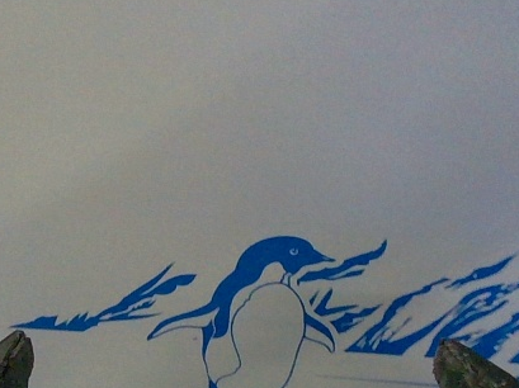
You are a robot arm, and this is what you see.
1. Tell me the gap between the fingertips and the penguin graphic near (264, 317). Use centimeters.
14.9
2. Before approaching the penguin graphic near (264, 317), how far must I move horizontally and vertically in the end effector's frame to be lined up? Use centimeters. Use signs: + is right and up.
2.9, -8.4
